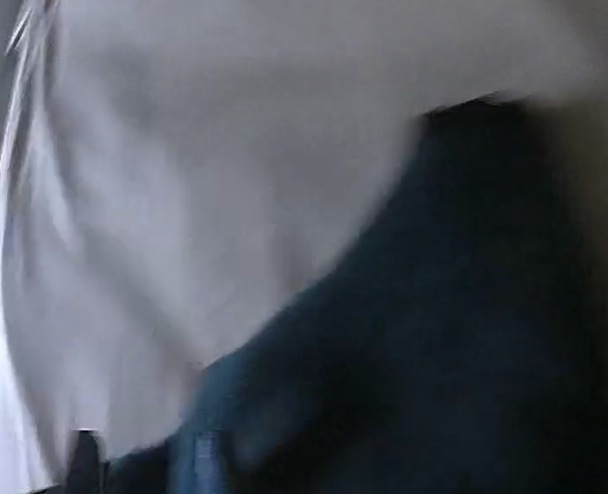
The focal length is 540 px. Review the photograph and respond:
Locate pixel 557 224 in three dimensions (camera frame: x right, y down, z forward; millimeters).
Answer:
(79, -9, 152)

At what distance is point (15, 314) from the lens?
0.434 meters

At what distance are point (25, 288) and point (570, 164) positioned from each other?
1.452ft

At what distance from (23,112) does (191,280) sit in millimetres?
545

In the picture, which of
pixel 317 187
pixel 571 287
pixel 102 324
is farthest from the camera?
pixel 102 324

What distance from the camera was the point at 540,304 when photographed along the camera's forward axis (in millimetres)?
147

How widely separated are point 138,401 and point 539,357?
19.6 centimetres

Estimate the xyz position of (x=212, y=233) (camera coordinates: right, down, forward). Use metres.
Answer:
(-0.043, -0.006, 0.251)

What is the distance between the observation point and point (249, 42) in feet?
0.894

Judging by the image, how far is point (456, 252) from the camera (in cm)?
16.6

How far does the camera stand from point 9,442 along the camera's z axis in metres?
0.379

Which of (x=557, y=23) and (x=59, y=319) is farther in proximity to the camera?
(x=59, y=319)

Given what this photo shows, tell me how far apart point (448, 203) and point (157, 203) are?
181 millimetres

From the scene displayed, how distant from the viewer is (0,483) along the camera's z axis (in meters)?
0.372

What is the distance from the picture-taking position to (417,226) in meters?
0.174

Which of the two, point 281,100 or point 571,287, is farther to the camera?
point 281,100

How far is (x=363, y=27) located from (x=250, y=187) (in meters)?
0.087

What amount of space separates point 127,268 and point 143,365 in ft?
0.221

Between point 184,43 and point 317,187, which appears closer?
point 317,187

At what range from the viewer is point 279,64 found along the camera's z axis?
248 millimetres

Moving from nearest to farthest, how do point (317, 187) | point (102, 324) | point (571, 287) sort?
point (571, 287)
point (317, 187)
point (102, 324)

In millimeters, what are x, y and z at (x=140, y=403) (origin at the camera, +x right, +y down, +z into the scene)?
(-81, 79, 254)

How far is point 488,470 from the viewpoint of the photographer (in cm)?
13.7
